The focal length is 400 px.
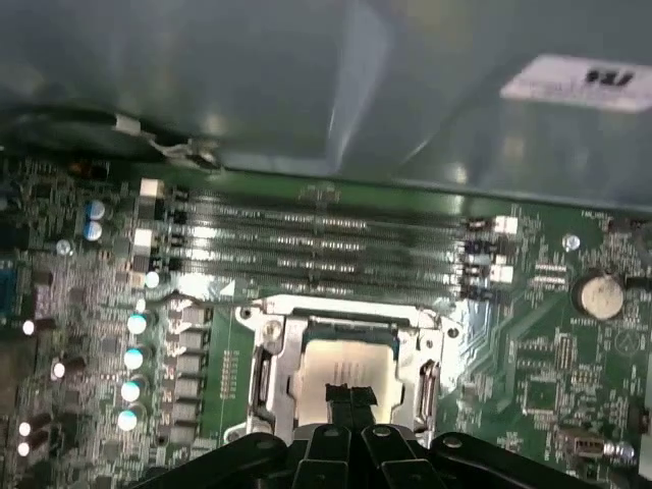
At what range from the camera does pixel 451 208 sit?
0.185 metres

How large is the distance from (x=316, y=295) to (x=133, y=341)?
0.278ft

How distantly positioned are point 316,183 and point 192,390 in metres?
0.107

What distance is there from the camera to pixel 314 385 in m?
0.177

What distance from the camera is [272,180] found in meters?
0.183

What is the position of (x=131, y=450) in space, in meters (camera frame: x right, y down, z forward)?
(-0.088, 0.091, 0.180)

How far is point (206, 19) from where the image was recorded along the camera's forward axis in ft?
0.246

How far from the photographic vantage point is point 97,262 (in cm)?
18.0

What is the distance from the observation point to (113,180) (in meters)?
0.181

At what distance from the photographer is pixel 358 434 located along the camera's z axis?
0.394 feet

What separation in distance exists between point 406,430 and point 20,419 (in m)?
0.171

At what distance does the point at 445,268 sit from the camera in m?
0.185

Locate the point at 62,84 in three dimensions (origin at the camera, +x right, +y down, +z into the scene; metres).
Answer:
(-0.072, -0.045, 0.109)

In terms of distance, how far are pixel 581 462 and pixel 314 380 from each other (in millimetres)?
132

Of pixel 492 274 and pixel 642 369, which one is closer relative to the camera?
pixel 492 274

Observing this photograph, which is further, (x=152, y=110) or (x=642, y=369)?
(x=642, y=369)

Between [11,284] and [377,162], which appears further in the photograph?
[11,284]

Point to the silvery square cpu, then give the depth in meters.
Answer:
(343, 359), 0.177 meters
